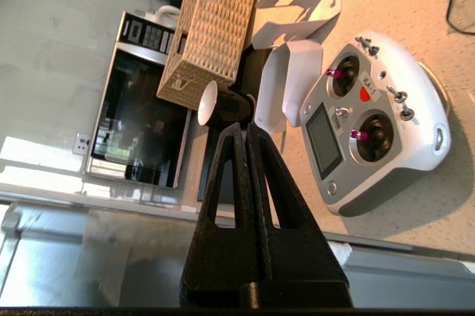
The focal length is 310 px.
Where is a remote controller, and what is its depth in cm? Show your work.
Location: (371, 124)
Endpoints: (309, 161), (429, 78)
Apparent size = √((429 - 309)² + (161 - 78)²) = 146 px
Physical size ≈ 14.8 cm
Depth = focal length × physical size / apparent size = 310 × 14.8 / 146 = 31.4 cm
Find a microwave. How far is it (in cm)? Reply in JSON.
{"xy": [139, 124], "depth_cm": 96.9}
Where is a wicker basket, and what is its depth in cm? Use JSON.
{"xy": [212, 37], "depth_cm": 72.0}
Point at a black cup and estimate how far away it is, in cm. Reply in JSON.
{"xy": [224, 107], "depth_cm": 59.5}
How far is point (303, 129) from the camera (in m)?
0.400
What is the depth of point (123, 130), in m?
0.953
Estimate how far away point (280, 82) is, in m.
0.545
